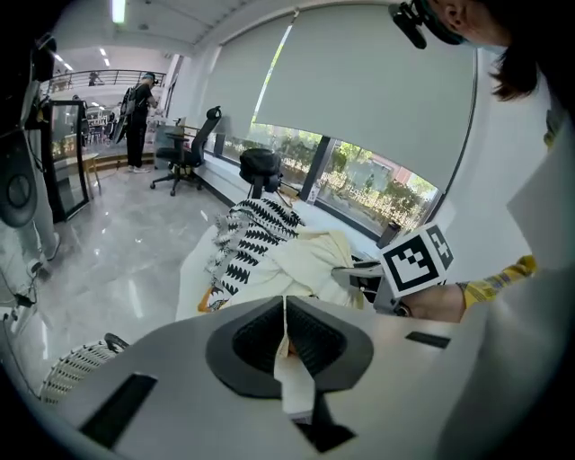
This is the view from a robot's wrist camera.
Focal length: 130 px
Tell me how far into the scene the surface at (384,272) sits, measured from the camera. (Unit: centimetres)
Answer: 13.9 cm
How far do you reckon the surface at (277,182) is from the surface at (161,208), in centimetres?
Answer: 113.0 cm
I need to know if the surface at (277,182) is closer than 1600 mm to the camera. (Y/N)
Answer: Y
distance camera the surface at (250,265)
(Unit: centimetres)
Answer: 43.5 cm
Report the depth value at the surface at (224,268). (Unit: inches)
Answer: 17.2 in
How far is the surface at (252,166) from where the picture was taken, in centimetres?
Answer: 99.3 cm
